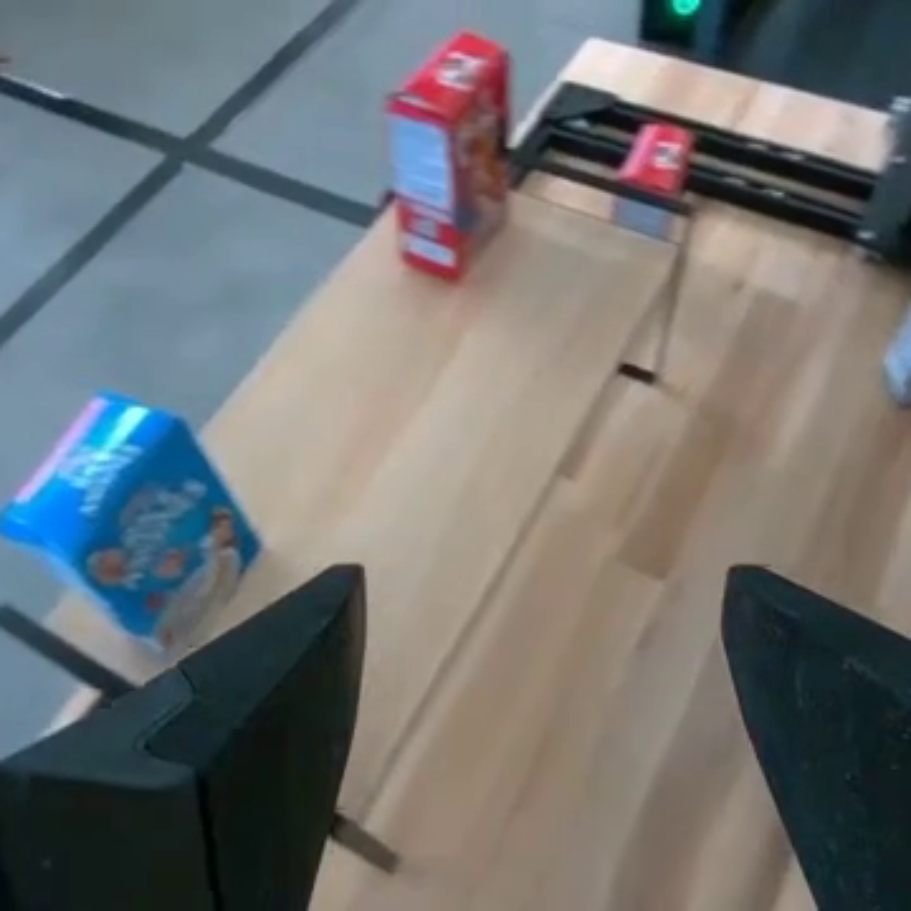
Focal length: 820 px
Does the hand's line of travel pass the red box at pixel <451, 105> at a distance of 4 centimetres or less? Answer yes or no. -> no
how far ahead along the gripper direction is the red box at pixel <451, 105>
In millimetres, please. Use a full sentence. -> The along-axis distance from the fingertips to the red box at pixel <451, 105> works out to 374 millimetres.
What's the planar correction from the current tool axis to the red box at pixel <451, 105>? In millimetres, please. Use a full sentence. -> Aligning the claw with the red box at pixel <451, 105> in the end effector's frame takes 27 millimetres to the left and 86 millimetres up.
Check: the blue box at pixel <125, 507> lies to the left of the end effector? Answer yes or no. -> yes
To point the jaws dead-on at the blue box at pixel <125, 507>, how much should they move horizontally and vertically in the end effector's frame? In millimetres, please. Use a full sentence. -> The alignment correction needed for the blue box at pixel <125, 507> in the end effector's frame is 155 millimetres to the left and 75 millimetres down.
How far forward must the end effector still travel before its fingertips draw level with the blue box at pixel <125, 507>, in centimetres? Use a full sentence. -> The along-axis distance from the fingertips to the blue box at pixel <125, 507> works out to 20.8 centimetres.
